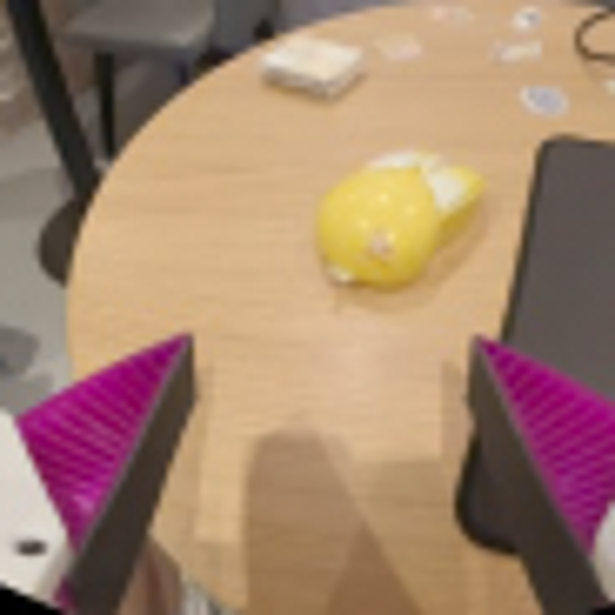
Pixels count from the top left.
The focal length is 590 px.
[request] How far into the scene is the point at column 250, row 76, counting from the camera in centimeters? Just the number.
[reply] 41.4
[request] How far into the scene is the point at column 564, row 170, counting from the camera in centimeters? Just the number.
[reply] 28.6
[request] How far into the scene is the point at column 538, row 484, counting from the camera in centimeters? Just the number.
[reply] 10.6
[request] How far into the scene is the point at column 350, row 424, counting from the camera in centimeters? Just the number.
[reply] 23.4
